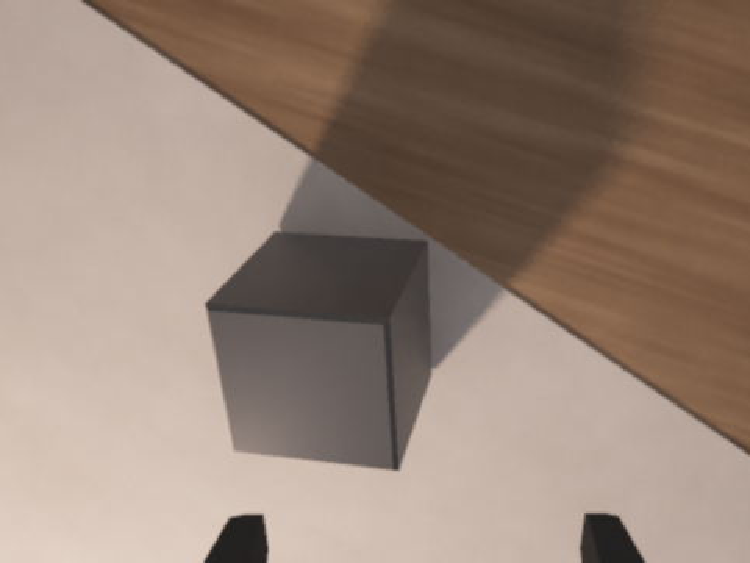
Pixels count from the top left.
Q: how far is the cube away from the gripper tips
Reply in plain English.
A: From the end effector fingertips to the cube it is 6.5 cm.
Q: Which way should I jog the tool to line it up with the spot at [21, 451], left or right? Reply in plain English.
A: In this image, the spot at [21, 451] sits on the gripper's left.
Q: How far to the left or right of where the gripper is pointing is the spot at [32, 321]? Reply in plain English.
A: The lateral shift required before the jaws line up with the spot at [32, 321] is 13.7 cm left.
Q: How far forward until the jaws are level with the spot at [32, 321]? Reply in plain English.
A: Measured along the approach axis, the fingertips are short of the spot at [32, 321] by 13.1 cm.
